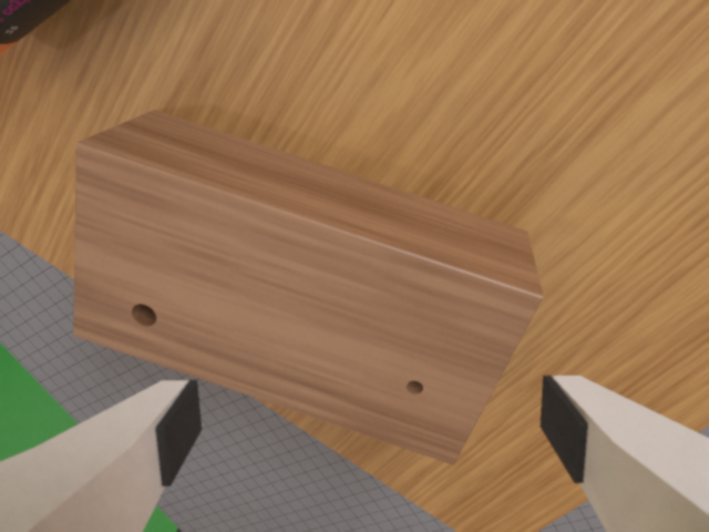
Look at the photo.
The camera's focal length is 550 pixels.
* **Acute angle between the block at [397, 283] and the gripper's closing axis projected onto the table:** 17 degrees
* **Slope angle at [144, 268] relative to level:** 0 degrees
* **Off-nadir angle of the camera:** 29 degrees
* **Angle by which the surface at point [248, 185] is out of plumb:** 0 degrees
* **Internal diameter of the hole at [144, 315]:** 1.1cm
